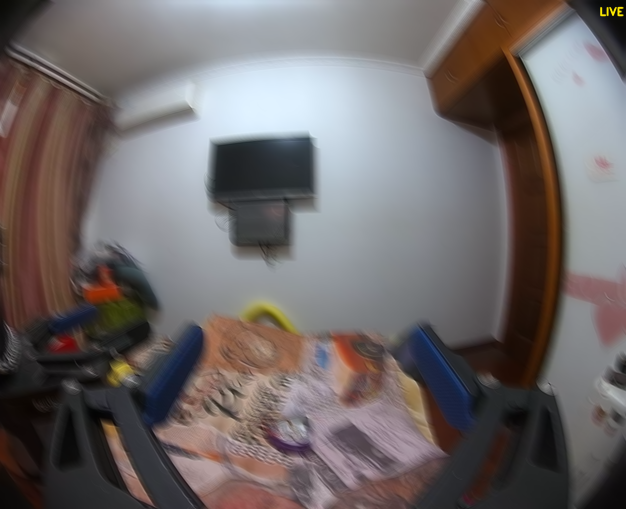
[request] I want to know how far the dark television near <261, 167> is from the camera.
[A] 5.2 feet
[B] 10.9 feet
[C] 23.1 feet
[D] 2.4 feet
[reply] [A]
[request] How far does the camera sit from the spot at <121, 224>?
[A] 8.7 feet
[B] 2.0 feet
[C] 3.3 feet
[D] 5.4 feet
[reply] [D]
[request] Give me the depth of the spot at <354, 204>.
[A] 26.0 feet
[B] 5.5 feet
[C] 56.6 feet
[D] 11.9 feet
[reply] [B]
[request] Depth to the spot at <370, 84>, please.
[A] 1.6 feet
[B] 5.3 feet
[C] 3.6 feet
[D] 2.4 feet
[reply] [B]
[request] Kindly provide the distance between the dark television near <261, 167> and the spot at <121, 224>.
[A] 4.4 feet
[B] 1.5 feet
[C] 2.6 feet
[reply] [A]
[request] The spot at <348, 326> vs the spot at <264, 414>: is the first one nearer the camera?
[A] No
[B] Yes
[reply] [A]
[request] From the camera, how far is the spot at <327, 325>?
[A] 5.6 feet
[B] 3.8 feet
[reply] [A]
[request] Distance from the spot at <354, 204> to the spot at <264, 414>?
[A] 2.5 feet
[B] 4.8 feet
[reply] [B]
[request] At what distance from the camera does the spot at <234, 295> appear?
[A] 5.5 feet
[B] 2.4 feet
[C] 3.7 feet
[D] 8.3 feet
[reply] [A]
